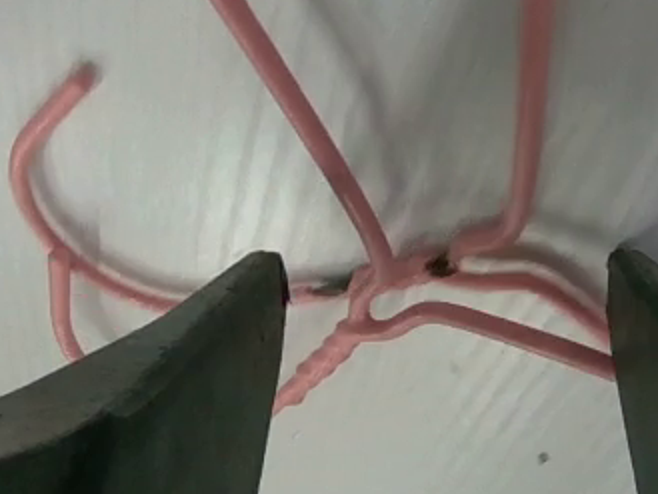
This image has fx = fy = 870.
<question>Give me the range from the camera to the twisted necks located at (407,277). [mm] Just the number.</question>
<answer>166</answer>
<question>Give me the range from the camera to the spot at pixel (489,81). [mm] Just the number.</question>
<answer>129</answer>
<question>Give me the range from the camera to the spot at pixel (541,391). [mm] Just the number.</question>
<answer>176</answer>
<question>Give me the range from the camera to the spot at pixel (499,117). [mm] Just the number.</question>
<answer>132</answer>
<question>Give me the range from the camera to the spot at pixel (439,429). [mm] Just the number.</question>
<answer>199</answer>
